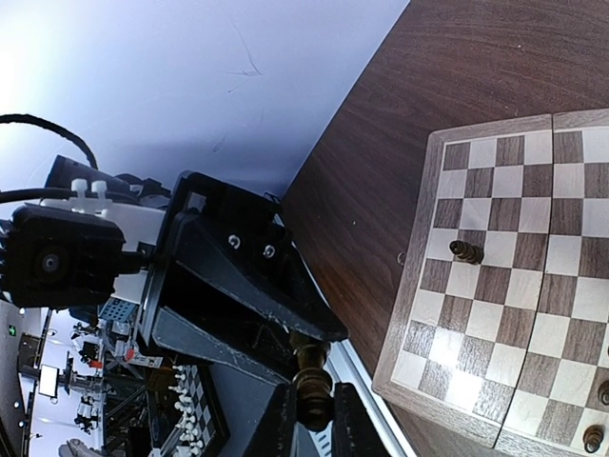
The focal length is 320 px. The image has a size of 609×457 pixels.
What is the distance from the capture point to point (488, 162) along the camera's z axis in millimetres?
270

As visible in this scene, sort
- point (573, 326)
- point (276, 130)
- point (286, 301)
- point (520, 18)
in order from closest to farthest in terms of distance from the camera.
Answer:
1. point (286, 301)
2. point (573, 326)
3. point (520, 18)
4. point (276, 130)

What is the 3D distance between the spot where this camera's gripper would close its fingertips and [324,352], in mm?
19

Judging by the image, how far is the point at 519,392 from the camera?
0.609ft

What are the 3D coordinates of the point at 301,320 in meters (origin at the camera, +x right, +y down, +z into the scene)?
(-0.004, 0.032, 0.106)

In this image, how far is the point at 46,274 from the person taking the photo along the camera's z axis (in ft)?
0.285

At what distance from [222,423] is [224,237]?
1.806ft

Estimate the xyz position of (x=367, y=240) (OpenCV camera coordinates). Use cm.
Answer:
(7.1, 2.0, 40.4)

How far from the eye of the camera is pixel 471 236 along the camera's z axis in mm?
266

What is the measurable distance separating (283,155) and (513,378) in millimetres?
557

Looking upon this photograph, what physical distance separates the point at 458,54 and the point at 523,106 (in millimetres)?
140

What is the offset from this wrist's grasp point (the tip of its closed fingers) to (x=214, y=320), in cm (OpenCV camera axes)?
(-4.4, -1.3, 4.0)

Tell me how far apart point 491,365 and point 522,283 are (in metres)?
0.069

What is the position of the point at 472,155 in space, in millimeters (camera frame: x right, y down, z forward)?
(158, -67, 287)

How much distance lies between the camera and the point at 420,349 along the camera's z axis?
27.1 cm

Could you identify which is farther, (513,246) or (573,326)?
(513,246)

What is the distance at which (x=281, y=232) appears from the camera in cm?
18.0

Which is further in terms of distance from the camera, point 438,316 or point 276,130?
point 276,130

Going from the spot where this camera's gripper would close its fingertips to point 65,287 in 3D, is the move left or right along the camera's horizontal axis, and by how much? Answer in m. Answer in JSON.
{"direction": "left", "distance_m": 0.093}

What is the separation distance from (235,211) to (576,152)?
266 mm

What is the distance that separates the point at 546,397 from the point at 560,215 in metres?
0.139

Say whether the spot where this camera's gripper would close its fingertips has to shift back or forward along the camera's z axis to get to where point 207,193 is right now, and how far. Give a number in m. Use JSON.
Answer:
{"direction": "forward", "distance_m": 0.067}

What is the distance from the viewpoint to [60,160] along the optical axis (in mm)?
158

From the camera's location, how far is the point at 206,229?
0.130 m

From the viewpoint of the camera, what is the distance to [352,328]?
0.377 m

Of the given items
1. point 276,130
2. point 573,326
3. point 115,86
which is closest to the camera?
point 573,326

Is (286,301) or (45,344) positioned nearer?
(286,301)
